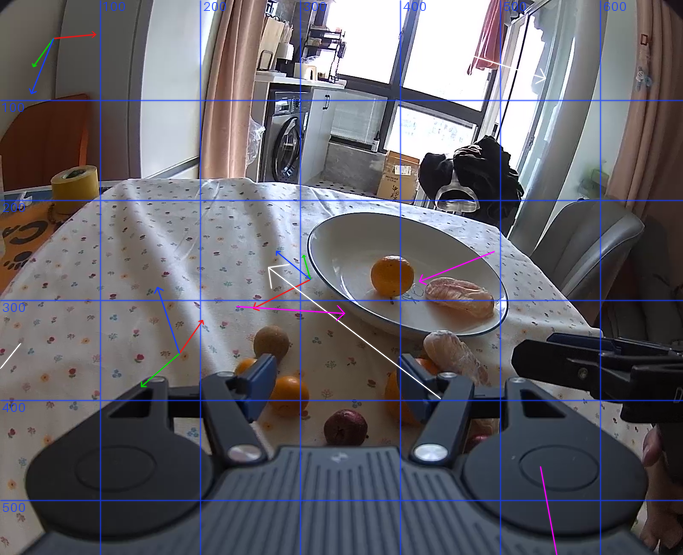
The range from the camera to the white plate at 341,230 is 13.5 inches.
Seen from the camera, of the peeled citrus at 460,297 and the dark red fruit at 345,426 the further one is the peeled citrus.
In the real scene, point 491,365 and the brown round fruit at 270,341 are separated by 7.7 inches, point to point.
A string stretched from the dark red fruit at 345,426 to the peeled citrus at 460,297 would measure 6.9 inches.
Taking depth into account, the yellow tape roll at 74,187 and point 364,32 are 111.7 inches apart.
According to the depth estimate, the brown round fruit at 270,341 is 8.3 inches from the camera.
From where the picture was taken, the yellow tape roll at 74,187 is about 12.4 inches away.
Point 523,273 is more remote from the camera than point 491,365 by 6.6 inches.
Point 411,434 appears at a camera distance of 7.6 inches.
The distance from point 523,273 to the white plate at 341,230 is 11.5 inches.
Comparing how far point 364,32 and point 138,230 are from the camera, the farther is point 364,32.
